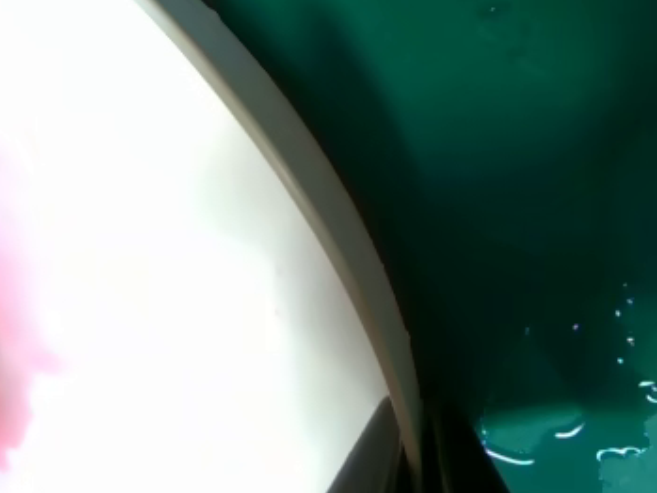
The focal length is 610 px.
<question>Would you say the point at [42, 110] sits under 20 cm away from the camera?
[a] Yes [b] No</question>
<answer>a</answer>
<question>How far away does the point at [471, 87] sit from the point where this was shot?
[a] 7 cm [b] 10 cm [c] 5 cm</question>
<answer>a</answer>
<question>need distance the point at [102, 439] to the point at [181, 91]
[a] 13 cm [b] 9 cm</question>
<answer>b</answer>
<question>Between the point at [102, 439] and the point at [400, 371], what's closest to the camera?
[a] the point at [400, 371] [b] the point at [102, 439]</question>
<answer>a</answer>
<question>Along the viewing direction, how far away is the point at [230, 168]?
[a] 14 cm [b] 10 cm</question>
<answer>b</answer>
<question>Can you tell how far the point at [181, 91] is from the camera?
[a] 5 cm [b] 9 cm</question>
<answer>b</answer>
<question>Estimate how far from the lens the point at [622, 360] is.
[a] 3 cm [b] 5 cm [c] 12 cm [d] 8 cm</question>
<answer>d</answer>
